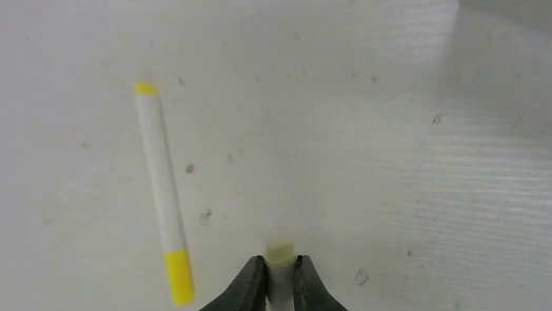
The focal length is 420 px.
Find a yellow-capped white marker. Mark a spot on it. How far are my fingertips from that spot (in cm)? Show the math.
Where the fingertips would meet: at (282, 265), depth ≈ 14.9 cm
Yellow-capped white marker: at (151, 118), depth ≈ 23.2 cm
Ahead = object depth − fingertip depth = 23.2 − 14.9 = 8.3 cm
Right of the fingertips ≈ -7.6 cm
Down from the fingertips ≈ -7.1 cm
Straight-line distance = √(ahead² + right² + down²) = √(8.3² + (-7.6)² + (-7.1)²) = 13.3 cm
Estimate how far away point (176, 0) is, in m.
0.22
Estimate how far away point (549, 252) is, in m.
0.19
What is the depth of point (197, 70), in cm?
22.1
